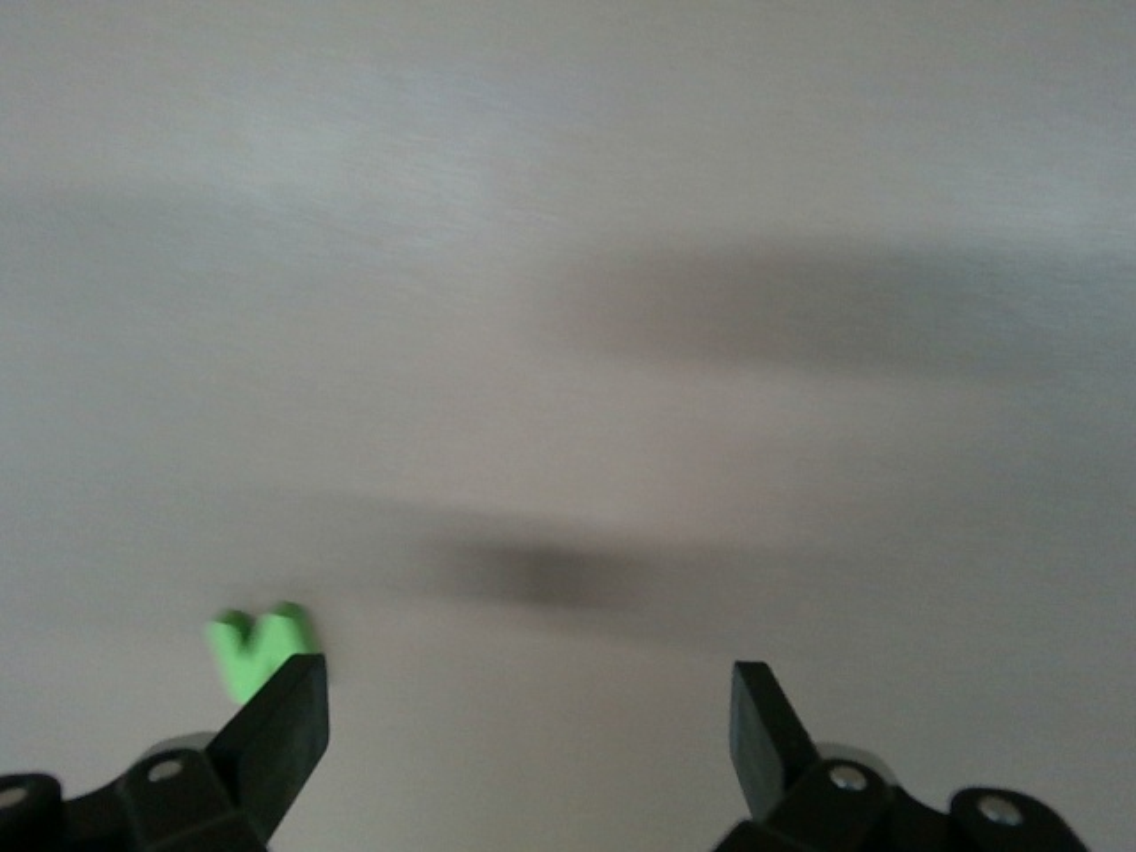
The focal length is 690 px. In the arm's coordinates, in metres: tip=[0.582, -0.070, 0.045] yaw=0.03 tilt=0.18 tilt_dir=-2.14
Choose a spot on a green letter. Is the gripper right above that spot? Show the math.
Green letter: pixel (249, 643)
Spot straight below the gripper: (558, 590)
Gap right in the picture: about -0.106 m
Gap up in the picture: about -0.023 m
Picture right, in the arm's axes = (cos(yaw), sin(yaw)) = (cos(0.03), sin(0.03)) = (1.000, 0.030)
Picture up, in the arm's axes = (-sin(yaw), cos(yaw)) = (-0.030, 1.000)
Move = gap right * picture right + gap up * picture up = -0.106 * (1.000, 0.030) + (-0.023) * (-0.030, 1.000) = (-0.105, -0.026) m
Goal = tip + move = (0.582, -0.070) + (-0.105, -0.026) = (0.477, -0.096) m
Length of the move = sqrt((-0.105)^2 + (-0.026)^2) = 0.108 m
Lined up (within 0.02 m)? 0.108 >= 0.02, so no
